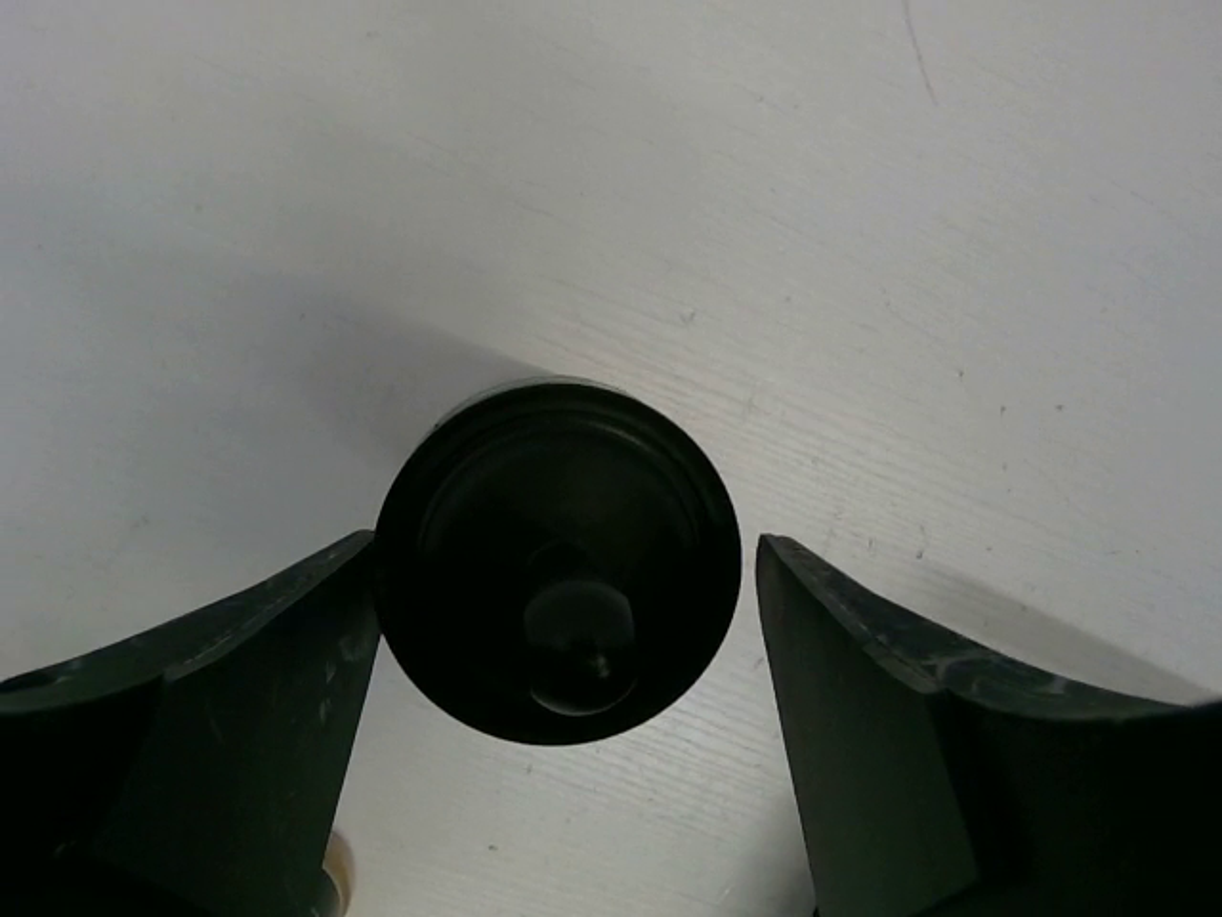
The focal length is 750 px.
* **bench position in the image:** (802, 230)
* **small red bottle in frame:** False.
